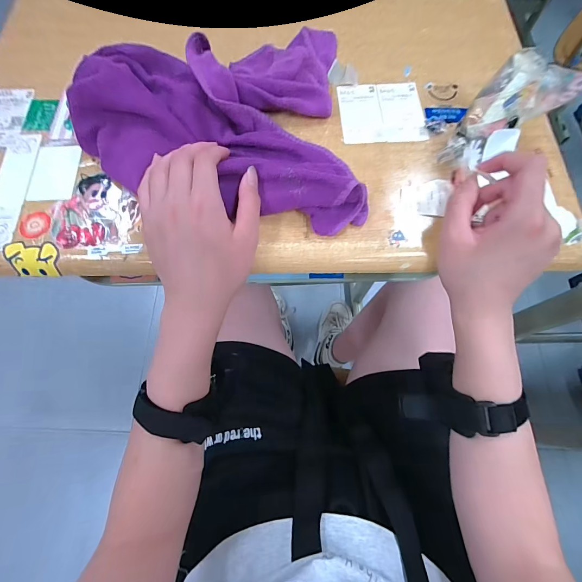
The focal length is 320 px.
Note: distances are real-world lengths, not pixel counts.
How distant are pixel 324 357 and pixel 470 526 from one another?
0.613 metres

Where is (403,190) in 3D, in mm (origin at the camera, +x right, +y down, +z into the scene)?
(98, -88, 279)

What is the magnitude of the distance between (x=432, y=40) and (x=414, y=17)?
0.041 metres

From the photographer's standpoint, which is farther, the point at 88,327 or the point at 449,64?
the point at 88,327

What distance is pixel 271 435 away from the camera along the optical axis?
381mm

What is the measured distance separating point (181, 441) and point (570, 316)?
596 millimetres

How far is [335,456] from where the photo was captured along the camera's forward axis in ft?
1.169

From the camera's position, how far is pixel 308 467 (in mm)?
341

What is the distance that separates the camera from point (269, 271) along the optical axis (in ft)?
0.864

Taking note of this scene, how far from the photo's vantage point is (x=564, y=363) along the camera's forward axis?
39.49 inches

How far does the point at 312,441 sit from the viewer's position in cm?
37.1

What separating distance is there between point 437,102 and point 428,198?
119 millimetres

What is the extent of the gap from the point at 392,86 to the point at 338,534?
43.1 centimetres

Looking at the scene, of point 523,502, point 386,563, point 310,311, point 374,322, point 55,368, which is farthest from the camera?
point 55,368

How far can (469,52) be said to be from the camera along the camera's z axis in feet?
1.130

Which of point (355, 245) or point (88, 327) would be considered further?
point (88, 327)

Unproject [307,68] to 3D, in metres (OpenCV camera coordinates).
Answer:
(0.016, -0.221, 0.317)

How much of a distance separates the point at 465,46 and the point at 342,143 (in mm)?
197

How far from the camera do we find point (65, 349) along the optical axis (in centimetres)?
164.9

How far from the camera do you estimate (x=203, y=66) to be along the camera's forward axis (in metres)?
0.271

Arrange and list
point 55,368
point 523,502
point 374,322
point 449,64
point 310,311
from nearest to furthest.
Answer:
point 523,502 < point 449,64 < point 374,322 < point 310,311 < point 55,368

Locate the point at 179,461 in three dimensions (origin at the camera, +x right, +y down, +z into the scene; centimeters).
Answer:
(-9.0, 13.8, 25.7)

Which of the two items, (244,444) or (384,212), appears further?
(244,444)
